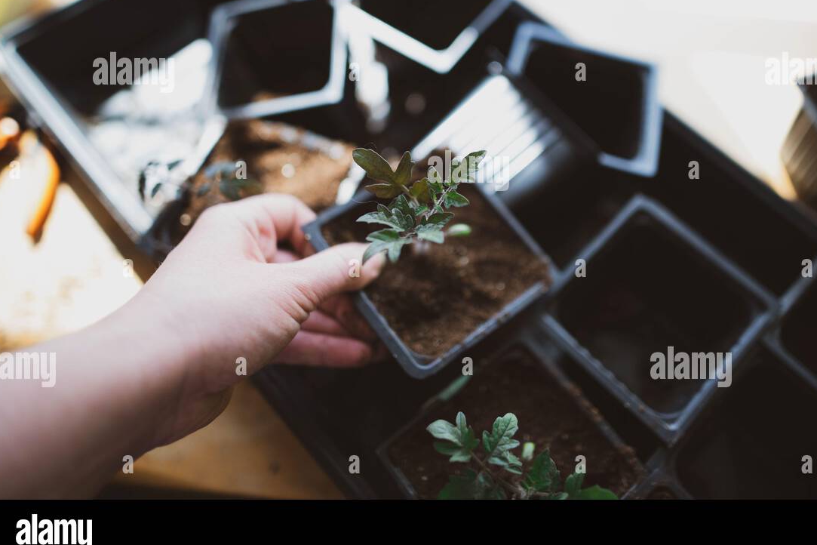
Measure longest side of the green plant in background at (504, 465). [inches] 3.0 inches
Estimate depth: the green plant in background at (504, 465). [inches] 10.6 inches
